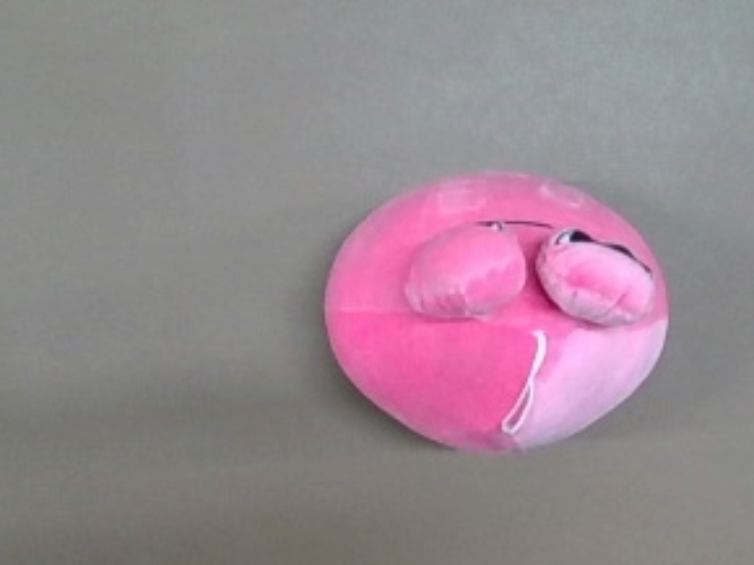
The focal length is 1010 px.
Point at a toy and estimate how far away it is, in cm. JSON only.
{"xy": [495, 303], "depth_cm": 45.1}
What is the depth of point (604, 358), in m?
0.511
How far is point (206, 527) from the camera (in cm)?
66.5
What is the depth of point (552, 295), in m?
0.464
